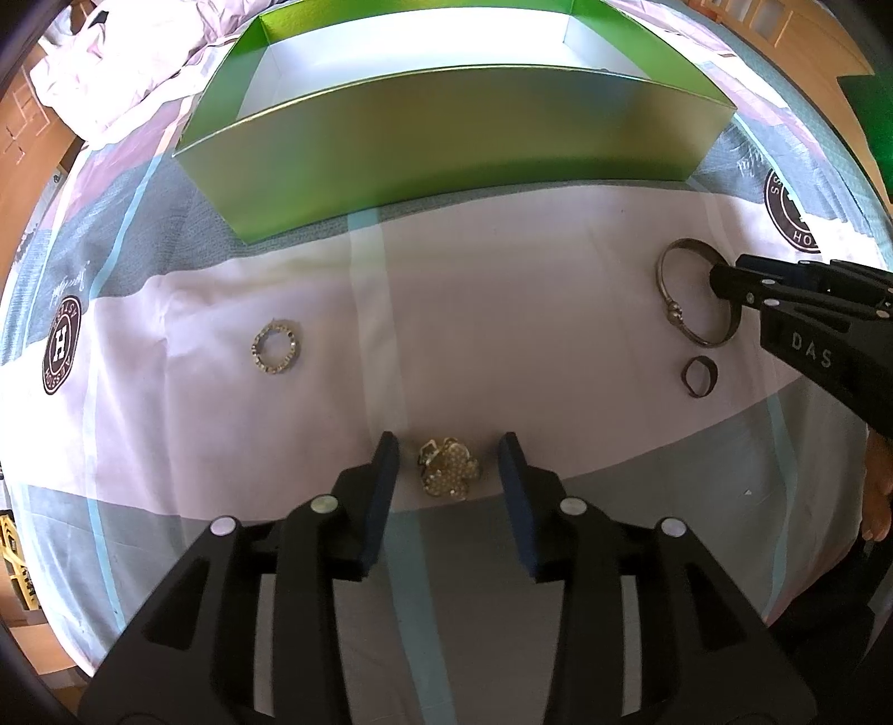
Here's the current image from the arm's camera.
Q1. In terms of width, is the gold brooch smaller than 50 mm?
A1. yes

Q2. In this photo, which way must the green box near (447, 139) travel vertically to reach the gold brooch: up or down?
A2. down

